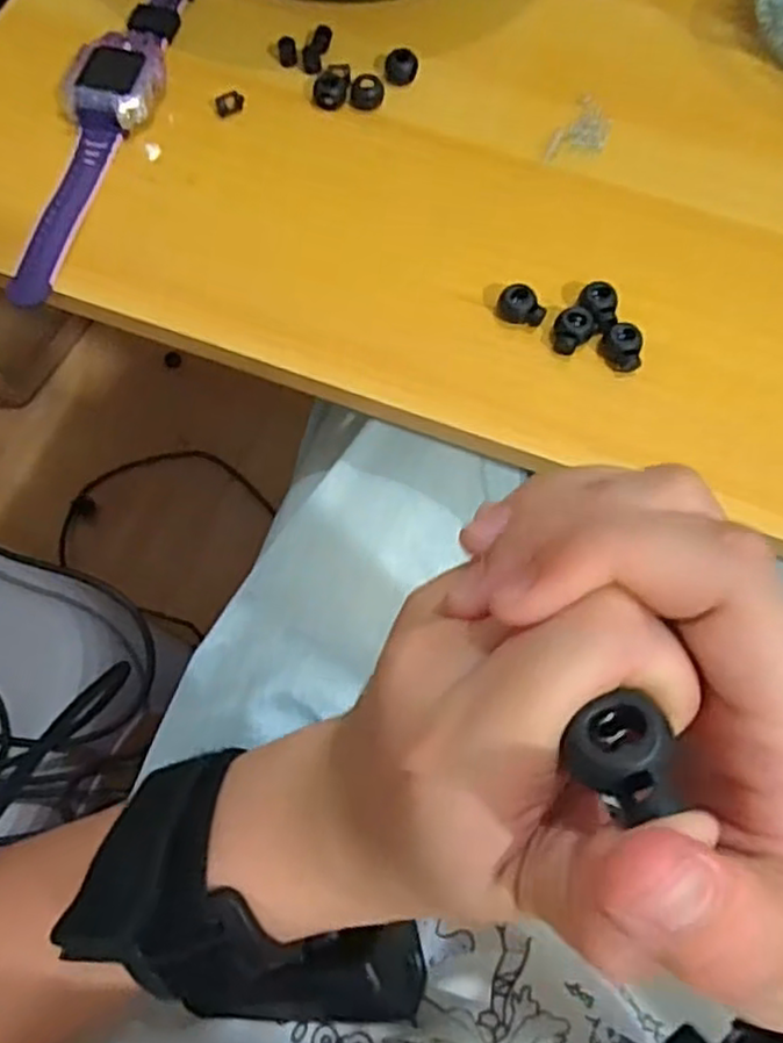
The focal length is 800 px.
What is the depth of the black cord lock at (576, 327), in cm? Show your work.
Opposite edges: (571, 306), (571, 355)
Physical size ≈ 2.2 cm
Apparent size = 355 - 306 = 49 px
Depth = focal length · physical size / apparent size = 800 · 2.2 / 49 = 35.9 cm
